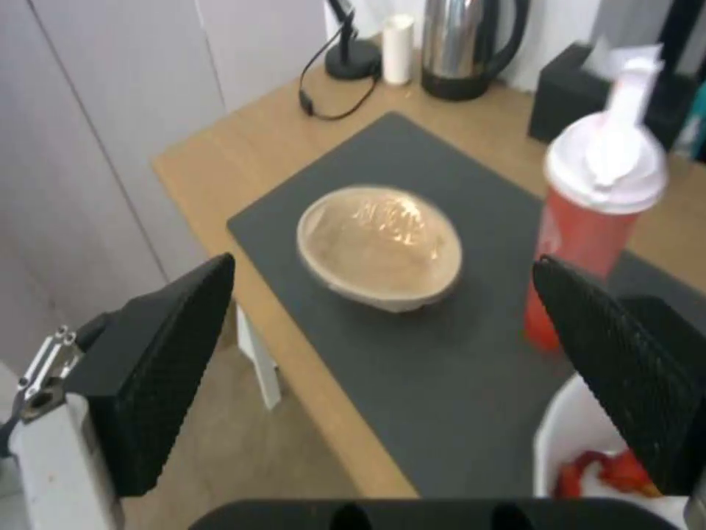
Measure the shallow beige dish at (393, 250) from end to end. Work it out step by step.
Physical size ~ 21.6 cm
Opposite edges: (299, 220), (460, 271)
Apparent size = sqrt((460 - 299)**2 + (271 - 220)**2) = 169 px
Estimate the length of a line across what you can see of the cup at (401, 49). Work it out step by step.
Physical size ~ 6.6 cm
Opposite edges: (383, 49), (413, 49)
Apparent size = 413 - 383 = 30 px
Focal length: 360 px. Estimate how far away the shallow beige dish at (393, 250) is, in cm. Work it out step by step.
Depth = focal length * physical size / apparent size = 360 * 21.6 / 169 = 46.0 cm
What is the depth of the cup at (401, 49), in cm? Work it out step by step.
Depth = focal length * physical size / apparent size = 360 * 6.6 / 30 = 79.2 cm
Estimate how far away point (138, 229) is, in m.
1.346
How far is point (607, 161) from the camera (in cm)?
27.4
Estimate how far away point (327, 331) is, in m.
0.464
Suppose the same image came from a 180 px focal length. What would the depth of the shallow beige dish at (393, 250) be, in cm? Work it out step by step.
Depth = focal length * physical size / apparent size = 180 * 21.6 / 169 = 23.0 cm
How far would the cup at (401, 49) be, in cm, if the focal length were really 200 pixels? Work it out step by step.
Depth = focal length * physical size / apparent size = 200 * 6.6 / 30 = 44.0 cm
